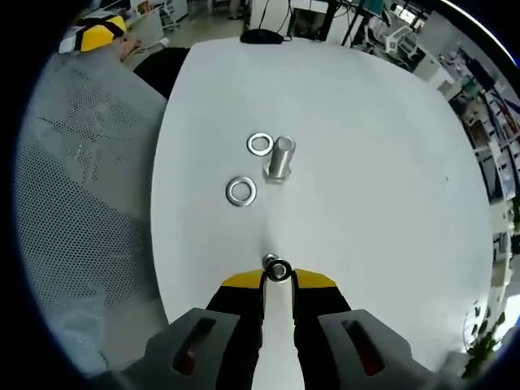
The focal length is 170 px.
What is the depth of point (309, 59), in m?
0.30
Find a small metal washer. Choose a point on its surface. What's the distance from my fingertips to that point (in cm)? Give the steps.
Where the fingertips would meet: at (286, 265), depth ≈ 12.8 cm
Small metal washer: at (237, 202), depth ≈ 19.5 cm
Forward = object depth - fingertip depth = 19.5 - 12.8 = 6.7 cm
Right of the fingertips ≈ -5.0 cm
Down from the fingertips ≈ -4.7 cm
Total distance = sqrt(forward^2 + right^2 + down^2) = sqrt(6.7^2 + (-5.0)^2 + (-4.7)^2) = 9.6 cm
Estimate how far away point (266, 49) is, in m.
0.30
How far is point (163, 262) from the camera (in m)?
0.17
